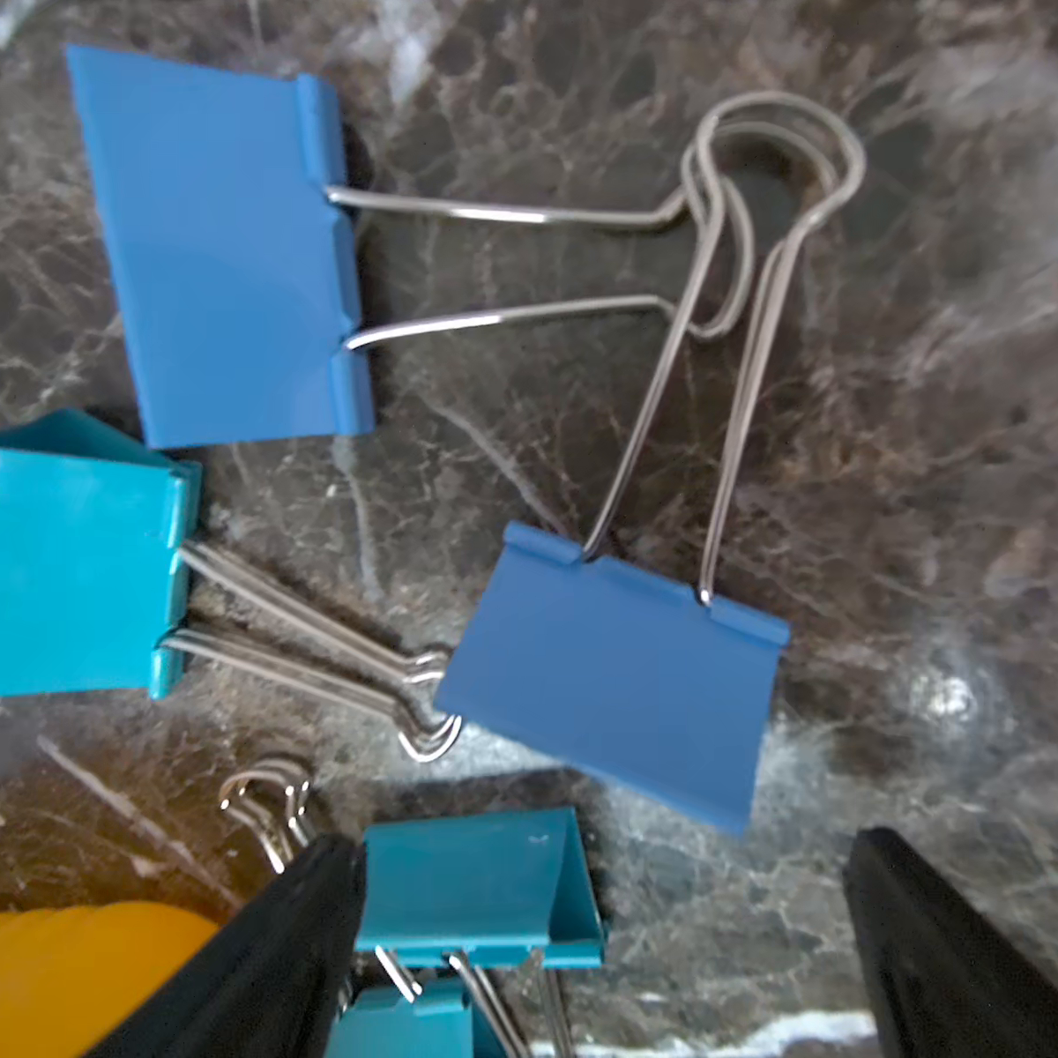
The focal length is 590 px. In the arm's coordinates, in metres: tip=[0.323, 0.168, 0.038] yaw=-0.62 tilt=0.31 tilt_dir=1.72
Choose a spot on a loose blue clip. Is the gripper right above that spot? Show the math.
Loose blue clip: pixel (618, 677)
Where the gripper would land: (627, 768)
Offset right in the image ≈ 0.002 m
Offset up in the image ≈ 0.028 m
Image right, in the arm's axes = (cos(yaw), sin(yaw)) = (cos(-0.62), sin(-0.62)) = (0.814, -0.581)
Image up, in the arm's axes = (-sin(yaw), cos(yaw)) = (0.581, 0.814)
Move = offset right · image right + offset up · image up = 0.002 · (0.814, -0.581) + 0.028 · (0.581, 0.814) = (0.018, 0.022) m
Target = tip + move = (0.323, 0.168) + (0.018, 0.022) = (0.341, 0.190) m
Length of the move = √(0.018² + 0.022²) = 0.028 m
Lined up (within 0.02 m)? 0.028 ≥ 0.02, so no
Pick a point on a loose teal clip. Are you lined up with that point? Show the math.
Loose teal clip: pixel (480, 882)
Where the gripper would land: (627, 768)
Offset right in the image ≈ -0.027 m
Offset up in the image ≈ -0.019 m
Image right, in the arm's axes = (cos(yaw), sin(yaw)) = (cos(-0.62), sin(-0.62)) = (0.814, -0.581)
Image up, in the arm's axes = (-sin(yaw), cos(yaw)) = (0.581, 0.814)
Move = offset right · image right + offset up · image up = -0.027 · (0.814, -0.581) + (-0.019) · (0.581, 0.814) = (-0.033, 0.000) m
Target = tip + move = (0.323, 0.168) + (-0.033, 0.000) = (0.290, 0.168) m
Length of the move = √((-0.033)² + 0.000²) = 0.033 m
Lined up (within 0.02 m)? 0.033 ≥ 0.02, so no
